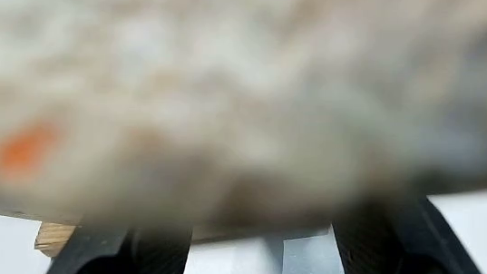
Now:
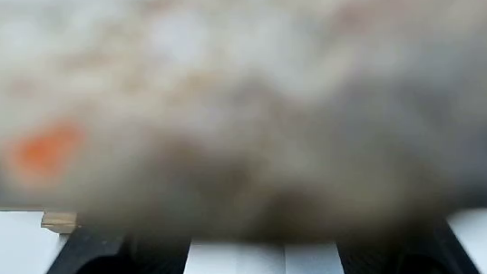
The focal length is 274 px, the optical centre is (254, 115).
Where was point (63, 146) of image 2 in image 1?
moved
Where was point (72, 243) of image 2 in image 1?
on the gripper
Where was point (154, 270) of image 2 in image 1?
on the gripper
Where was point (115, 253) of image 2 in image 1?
on the gripper
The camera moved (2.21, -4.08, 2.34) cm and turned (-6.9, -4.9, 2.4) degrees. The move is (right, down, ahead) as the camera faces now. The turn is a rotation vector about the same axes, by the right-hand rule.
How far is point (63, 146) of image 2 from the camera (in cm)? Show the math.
Same point in image 1: it moved, so can't triangulate
Estimated depth ≈ 6.0 cm
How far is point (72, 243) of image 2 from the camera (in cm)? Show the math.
Same point in image 1: it moves with the camera, so can't triangulate
Estimated depth ≈ 5.4 cm
